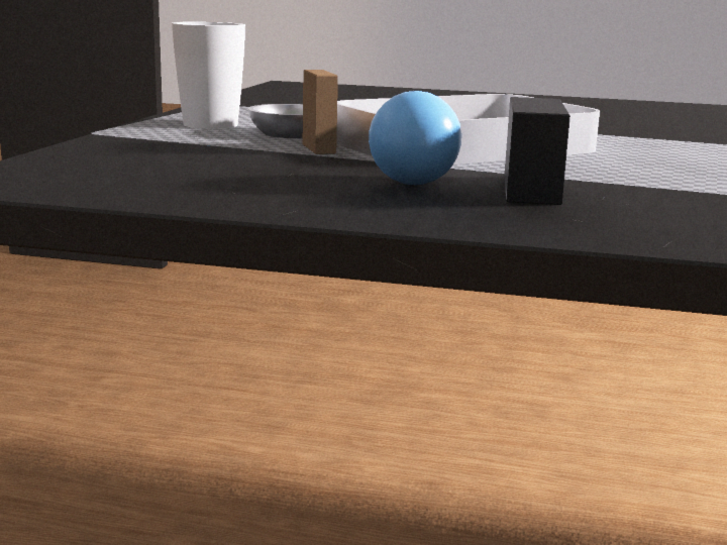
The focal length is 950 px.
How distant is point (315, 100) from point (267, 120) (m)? 0.088 meters.
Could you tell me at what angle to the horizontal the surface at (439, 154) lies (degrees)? 78 deg.
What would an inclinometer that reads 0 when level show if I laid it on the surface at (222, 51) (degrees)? 86 deg.
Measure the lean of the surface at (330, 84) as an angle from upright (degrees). 0 deg.
